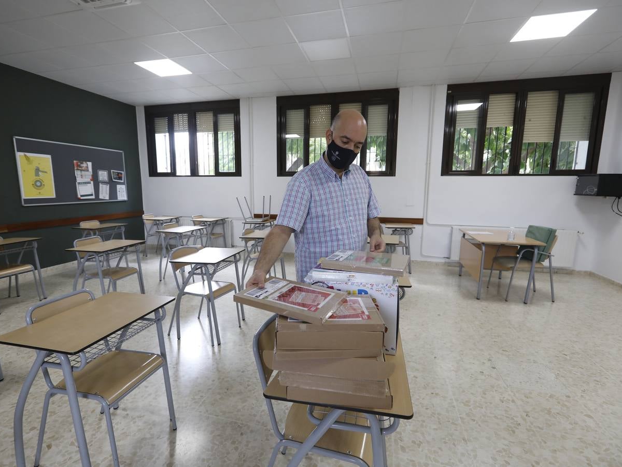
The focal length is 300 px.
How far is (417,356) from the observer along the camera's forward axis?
2.50 metres

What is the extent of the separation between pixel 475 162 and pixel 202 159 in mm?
5466

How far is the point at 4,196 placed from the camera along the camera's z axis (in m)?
4.14

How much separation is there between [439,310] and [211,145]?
552 cm

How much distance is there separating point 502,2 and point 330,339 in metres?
3.78

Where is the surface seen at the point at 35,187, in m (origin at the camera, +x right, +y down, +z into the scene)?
(-4.40, -0.73, 4.50)

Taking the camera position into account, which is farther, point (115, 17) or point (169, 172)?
point (169, 172)

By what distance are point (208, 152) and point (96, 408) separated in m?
5.61

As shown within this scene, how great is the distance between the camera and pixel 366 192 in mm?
1838

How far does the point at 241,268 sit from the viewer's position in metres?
5.23

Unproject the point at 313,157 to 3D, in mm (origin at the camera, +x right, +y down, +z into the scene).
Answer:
(40, -1550, 6049)

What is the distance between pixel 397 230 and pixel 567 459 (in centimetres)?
400

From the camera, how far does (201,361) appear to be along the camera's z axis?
92.9 inches

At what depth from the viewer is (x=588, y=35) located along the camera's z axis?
3608mm

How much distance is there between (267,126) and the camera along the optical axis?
6.07m

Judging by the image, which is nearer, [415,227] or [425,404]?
[425,404]

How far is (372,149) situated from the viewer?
5.80 meters

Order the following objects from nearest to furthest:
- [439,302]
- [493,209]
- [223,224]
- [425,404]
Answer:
[425,404] < [439,302] < [493,209] < [223,224]

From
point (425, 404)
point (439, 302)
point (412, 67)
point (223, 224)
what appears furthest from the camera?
point (223, 224)

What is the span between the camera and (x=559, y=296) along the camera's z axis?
13.3 feet

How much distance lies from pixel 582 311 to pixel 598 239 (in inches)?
89.3

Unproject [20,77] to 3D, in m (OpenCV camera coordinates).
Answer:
(-4.42, -2.37, 4.28)

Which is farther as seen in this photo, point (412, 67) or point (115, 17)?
point (412, 67)
